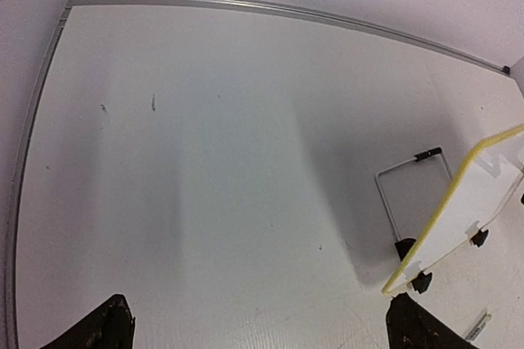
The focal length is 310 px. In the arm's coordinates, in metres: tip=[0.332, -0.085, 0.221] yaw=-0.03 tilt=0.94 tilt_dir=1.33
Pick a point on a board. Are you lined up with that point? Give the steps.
Board: pixel (490, 172)
Spot straight below the gripper: (204, 303)
Offset right in the picture ≈ 0.236 m
Offset up in the picture ≈ 0.098 m
Picture right, in the arm's axes = (cos(yaw), sin(yaw)) = (cos(-0.03), sin(-0.03)) = (1.000, -0.030)
Picture up, in the arm's axes = (-sin(yaw), cos(yaw)) = (0.030, 1.000)
Move = offset right × picture right + offset up × picture up = 0.236 × (1.000, -0.030) + 0.098 × (0.030, 1.000) = (0.239, 0.091) m
Goal = tip + move = (0.332, -0.085) + (0.239, 0.091) = (0.571, 0.006) m
Distance to move = √(0.239² + 0.091²) = 0.256 m
Lined up (within 0.02 m)? 0.256 ≥ 0.02, so no
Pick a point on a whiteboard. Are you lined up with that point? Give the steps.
Whiteboard: pixel (211, 196)
Spot straight below the gripper: (204, 303)
Offset right in the picture ≈ 0.001 m
Offset up in the picture ≈ 0.115 m
Picture right, in the arm's axes = (cos(yaw), sin(yaw)) = (cos(-0.03), sin(-0.03)) = (1.000, -0.030)
Picture up, in the arm's axes = (-sin(yaw), cos(yaw)) = (0.030, 1.000)
Move = offset right × picture right + offset up × picture up = 0.001 × (1.000, -0.030) + 0.115 × (0.030, 1.000) = (0.004, 0.115) m
Goal = tip + move = (0.332, -0.085) + (0.004, 0.115) = (0.336, 0.030) m
Distance to move = √(0.004² + 0.115²) = 0.115 m
Lined up (within 0.02 m)? 0.115 ≥ 0.02, so no
